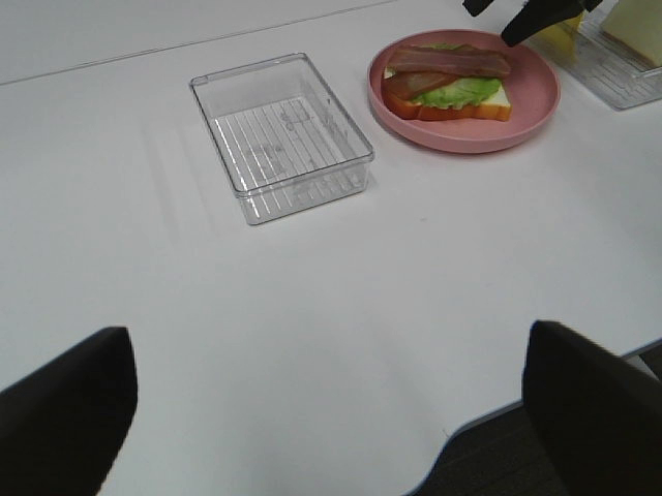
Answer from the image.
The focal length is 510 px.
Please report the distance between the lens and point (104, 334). 11.0 cm
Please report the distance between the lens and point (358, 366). 38.0 cm
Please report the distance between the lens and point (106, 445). 10.6 cm
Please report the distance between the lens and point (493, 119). 56.1 cm
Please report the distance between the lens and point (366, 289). 42.4 cm
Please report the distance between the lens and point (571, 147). 53.7 cm
